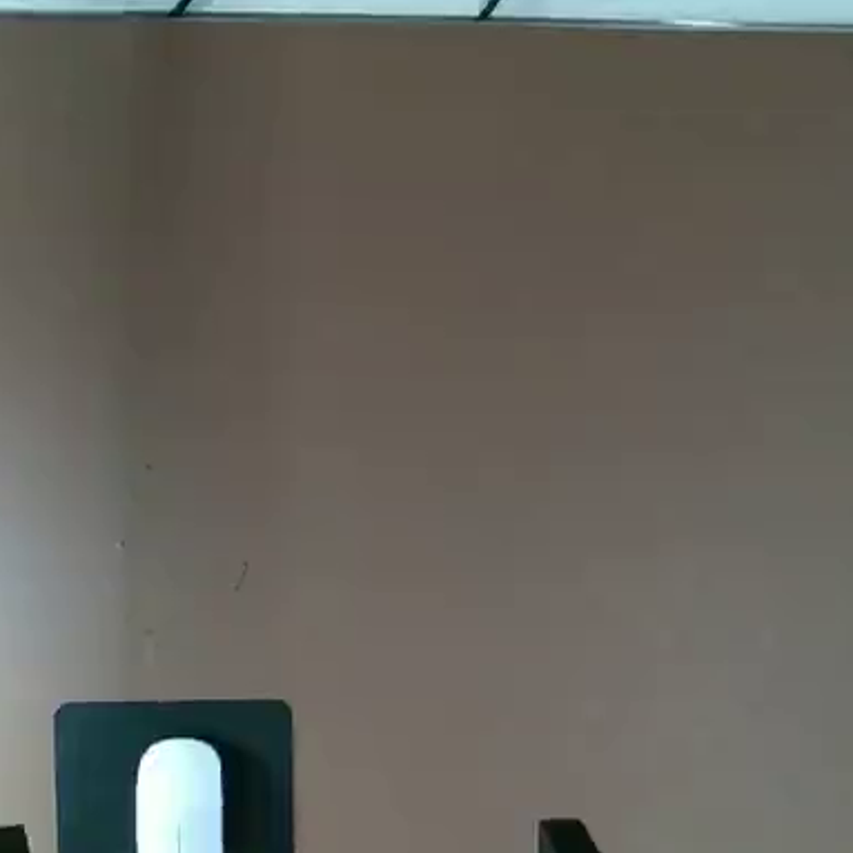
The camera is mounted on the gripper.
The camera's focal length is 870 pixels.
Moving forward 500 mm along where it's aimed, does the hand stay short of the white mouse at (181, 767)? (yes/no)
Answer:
No
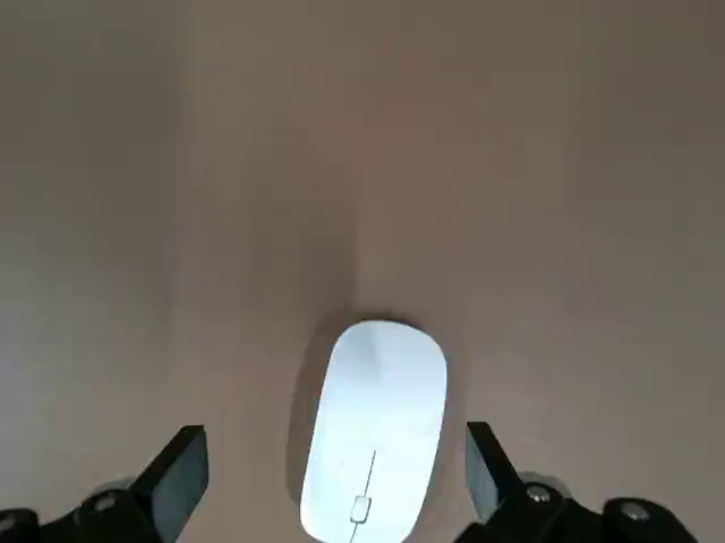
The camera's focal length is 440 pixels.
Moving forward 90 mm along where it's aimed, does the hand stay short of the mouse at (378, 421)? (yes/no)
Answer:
No
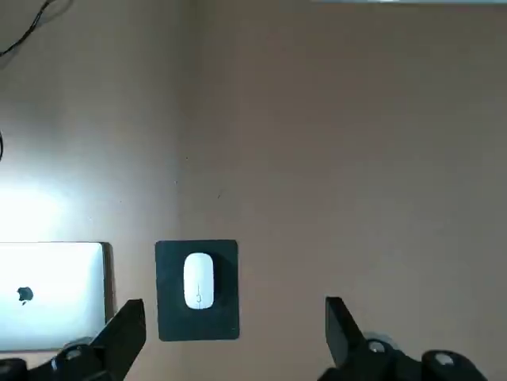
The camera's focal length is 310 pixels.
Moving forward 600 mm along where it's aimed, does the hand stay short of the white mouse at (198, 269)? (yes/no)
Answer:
No
